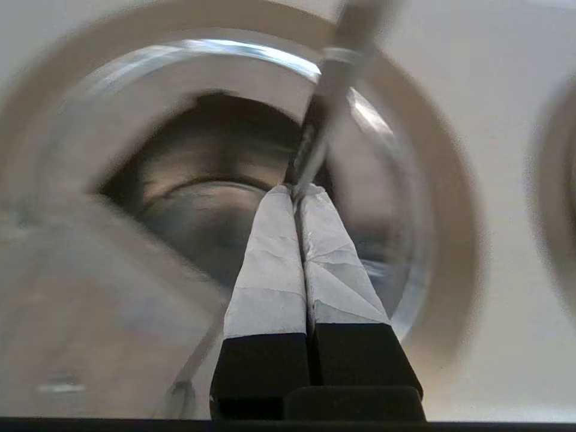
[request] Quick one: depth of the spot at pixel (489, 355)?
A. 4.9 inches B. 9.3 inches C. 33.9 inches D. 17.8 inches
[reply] B.
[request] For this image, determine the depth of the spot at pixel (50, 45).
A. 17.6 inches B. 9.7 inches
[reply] B.
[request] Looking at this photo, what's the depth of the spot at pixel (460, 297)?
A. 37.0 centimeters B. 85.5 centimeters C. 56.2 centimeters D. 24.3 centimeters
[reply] D.
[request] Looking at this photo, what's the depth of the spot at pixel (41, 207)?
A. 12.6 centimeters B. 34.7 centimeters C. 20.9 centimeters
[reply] C.
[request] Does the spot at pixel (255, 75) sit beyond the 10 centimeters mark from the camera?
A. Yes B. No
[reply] A.
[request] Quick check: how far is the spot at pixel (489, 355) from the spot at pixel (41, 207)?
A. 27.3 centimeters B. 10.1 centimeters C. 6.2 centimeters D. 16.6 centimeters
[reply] A.
